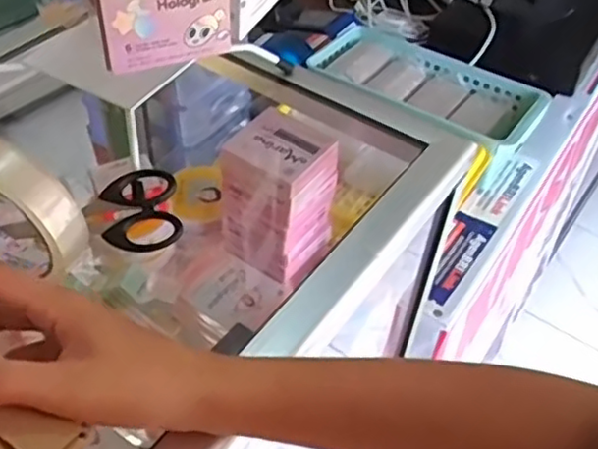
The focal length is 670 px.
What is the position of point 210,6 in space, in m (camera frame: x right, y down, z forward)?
(-0.054, -0.134, 0.413)

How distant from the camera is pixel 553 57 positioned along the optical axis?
1037mm

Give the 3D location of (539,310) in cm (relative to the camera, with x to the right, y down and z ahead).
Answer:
(59.0, 21.2, 165.1)

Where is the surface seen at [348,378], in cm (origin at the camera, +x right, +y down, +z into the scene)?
(2.5, 7.8, 33.9)

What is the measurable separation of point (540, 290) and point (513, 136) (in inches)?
38.92

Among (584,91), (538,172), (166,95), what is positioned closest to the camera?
(166,95)

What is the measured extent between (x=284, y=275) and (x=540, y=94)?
1.414ft

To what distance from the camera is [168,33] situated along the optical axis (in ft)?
1.35

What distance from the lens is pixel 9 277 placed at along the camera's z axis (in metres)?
0.32

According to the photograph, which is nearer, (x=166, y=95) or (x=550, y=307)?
(x=166, y=95)

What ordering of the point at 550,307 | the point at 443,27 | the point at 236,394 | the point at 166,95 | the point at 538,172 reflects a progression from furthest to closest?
the point at 550,307 → the point at 443,27 → the point at 538,172 → the point at 166,95 → the point at 236,394

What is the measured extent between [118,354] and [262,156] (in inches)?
11.72

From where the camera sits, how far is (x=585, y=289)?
5.572ft

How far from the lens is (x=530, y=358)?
63.50 inches

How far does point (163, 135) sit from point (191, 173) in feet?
0.25

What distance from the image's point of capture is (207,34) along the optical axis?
0.42m

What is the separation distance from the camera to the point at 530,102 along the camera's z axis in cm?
85.2

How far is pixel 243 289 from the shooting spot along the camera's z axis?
2.070 feet

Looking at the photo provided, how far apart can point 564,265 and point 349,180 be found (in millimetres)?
1124

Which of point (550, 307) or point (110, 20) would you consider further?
point (550, 307)

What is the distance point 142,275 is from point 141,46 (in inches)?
10.51

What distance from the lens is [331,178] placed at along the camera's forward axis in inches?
24.27
